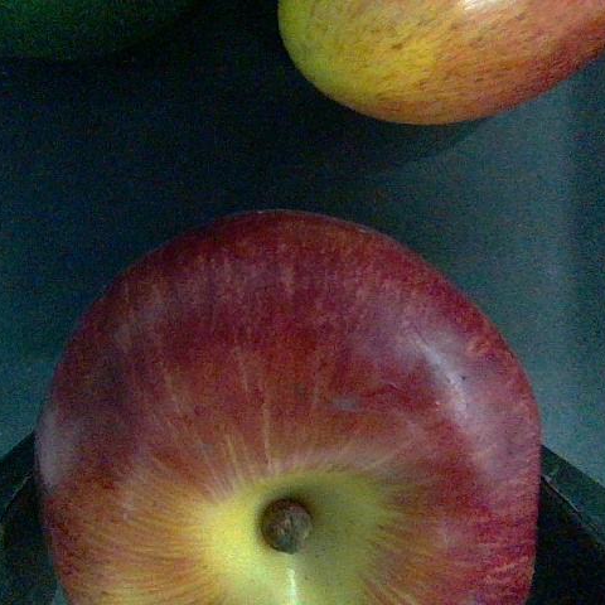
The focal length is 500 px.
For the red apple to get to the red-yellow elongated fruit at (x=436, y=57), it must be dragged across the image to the right.
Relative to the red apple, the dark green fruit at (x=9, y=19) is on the left in the image.
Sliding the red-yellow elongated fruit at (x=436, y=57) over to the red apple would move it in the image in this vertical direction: down.
